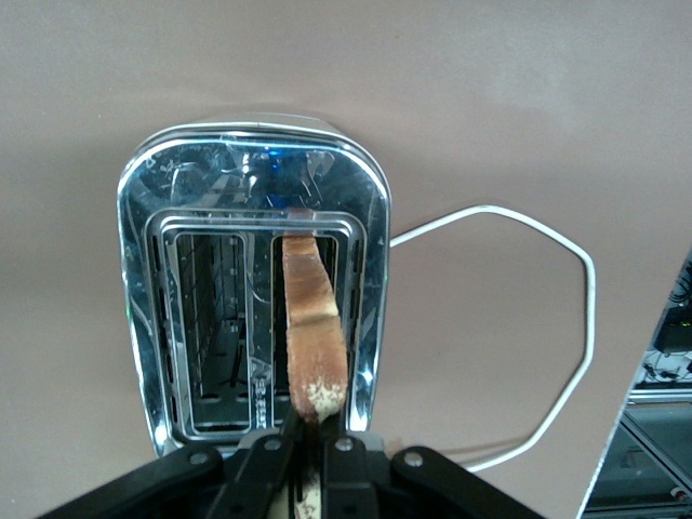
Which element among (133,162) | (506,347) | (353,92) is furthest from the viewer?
(506,347)

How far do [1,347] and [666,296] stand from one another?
75.2cm

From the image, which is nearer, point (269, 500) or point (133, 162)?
point (269, 500)

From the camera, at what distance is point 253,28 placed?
35.0 cm

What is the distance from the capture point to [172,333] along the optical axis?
24.7 centimetres

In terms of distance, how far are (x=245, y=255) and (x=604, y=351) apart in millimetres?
499

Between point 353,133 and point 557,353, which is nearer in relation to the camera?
point 353,133

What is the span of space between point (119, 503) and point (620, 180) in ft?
1.675

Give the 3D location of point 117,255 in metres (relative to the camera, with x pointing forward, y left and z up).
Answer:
(0.404, 0.225, 0.005)

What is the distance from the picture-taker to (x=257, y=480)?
0.100 metres

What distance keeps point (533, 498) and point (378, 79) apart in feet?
2.050

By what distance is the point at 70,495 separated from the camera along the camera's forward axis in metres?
0.502

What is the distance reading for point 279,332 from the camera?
255 mm

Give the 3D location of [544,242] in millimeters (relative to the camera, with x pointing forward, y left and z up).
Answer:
(460, -216, 21)

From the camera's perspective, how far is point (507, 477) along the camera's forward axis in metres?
0.592

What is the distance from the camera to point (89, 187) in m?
0.378

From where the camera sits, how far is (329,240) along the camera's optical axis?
0.242 meters
